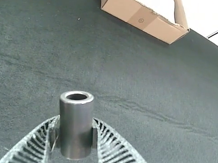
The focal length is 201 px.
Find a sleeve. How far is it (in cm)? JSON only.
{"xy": [76, 118], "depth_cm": 11.5}
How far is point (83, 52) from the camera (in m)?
0.325
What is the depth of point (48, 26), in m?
0.314
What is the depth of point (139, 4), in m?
0.379
